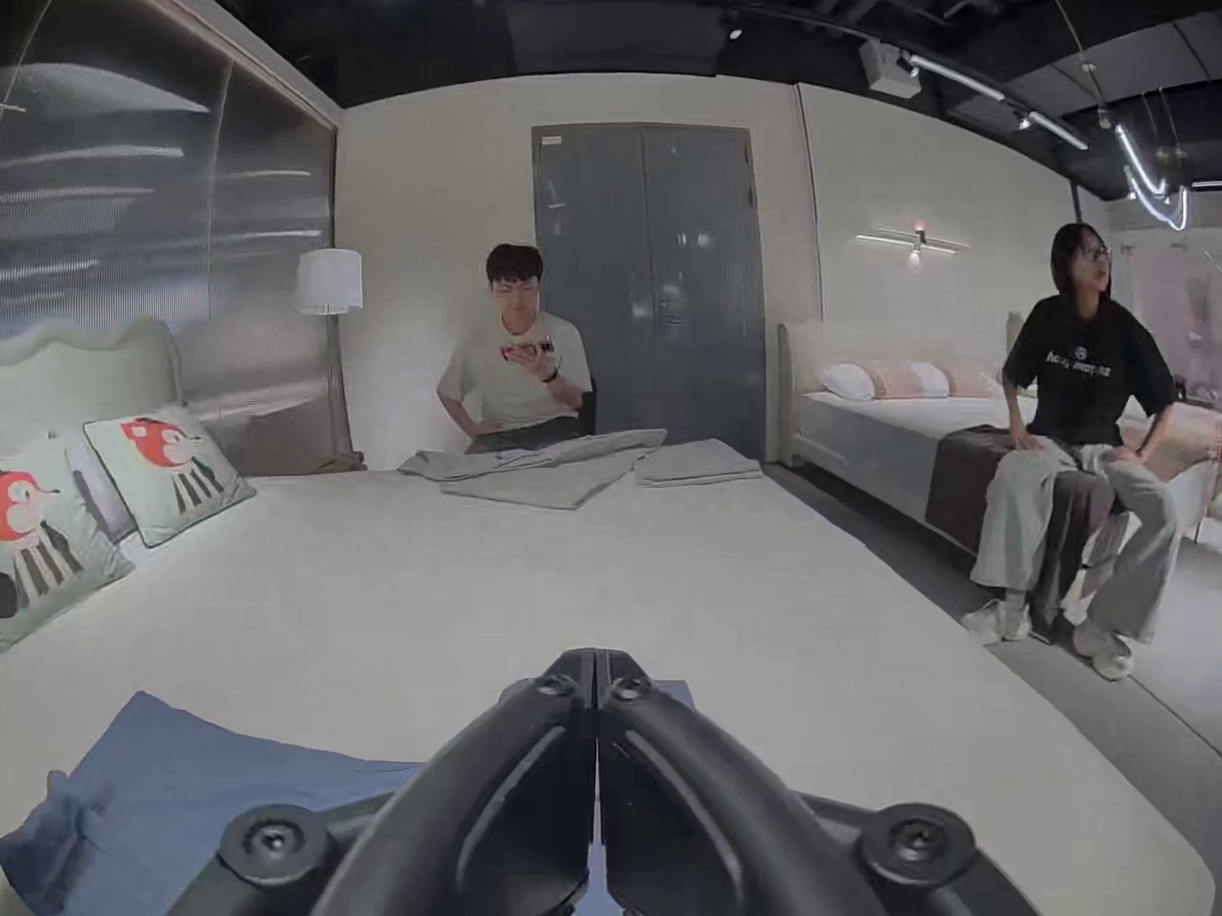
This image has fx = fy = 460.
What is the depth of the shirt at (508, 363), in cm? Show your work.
Actual size ≈ 43.5 cm
Edge pixels: (497, 316), (524, 427)
Size in pixels = √((524 − 497)² + (427 − 316)²) = 114 px
Depth = focal length × actual size ÷ size in pixels = 460 × 43.5 ÷ 114 = 175.5 cm
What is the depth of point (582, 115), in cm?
246.6
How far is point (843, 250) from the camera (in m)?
2.740
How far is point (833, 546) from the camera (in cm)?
67.2
